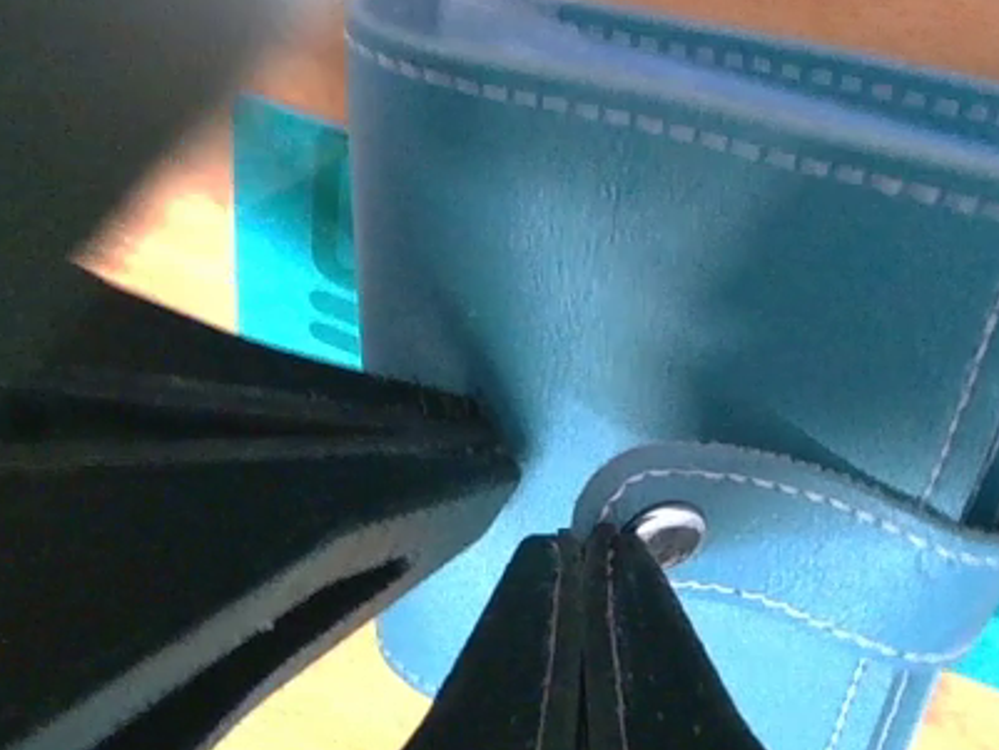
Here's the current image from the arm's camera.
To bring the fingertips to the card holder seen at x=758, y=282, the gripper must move 0.016 m right, 0.028 m up and 0.010 m forward.
